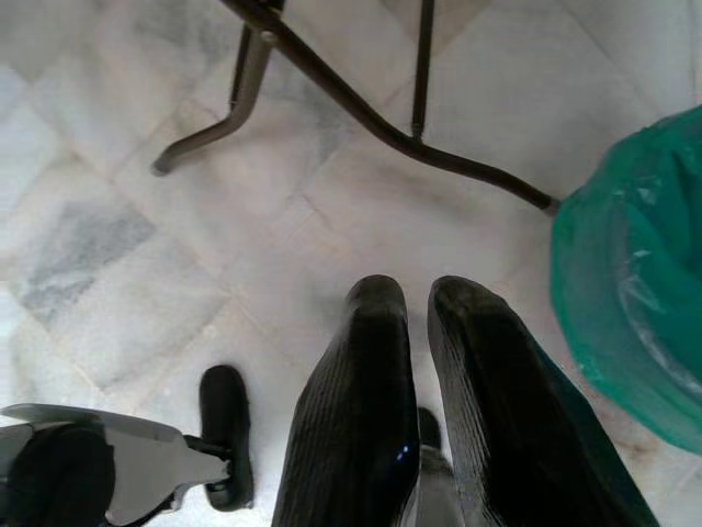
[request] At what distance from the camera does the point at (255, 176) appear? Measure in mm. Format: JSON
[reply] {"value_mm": 719}
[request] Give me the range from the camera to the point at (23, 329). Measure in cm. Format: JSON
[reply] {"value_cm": 73.0}
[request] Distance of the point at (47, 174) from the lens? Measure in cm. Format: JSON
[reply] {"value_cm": 79.5}
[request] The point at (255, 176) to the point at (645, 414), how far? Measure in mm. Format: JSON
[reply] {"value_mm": 599}
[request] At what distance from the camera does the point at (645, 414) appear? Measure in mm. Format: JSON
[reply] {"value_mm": 383}
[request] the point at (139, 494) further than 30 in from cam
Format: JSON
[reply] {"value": false}
